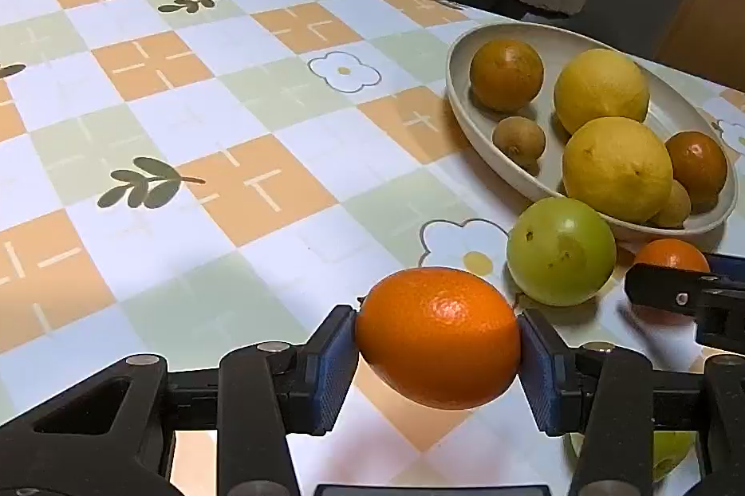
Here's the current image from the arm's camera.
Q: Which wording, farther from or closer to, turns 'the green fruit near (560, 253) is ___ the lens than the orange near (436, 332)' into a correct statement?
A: Farther from
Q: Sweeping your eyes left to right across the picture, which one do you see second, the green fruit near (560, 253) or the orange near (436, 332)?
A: The green fruit
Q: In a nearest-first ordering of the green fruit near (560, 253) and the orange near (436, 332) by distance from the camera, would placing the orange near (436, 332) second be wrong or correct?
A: Wrong
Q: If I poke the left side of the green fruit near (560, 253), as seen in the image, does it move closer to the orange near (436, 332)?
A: No
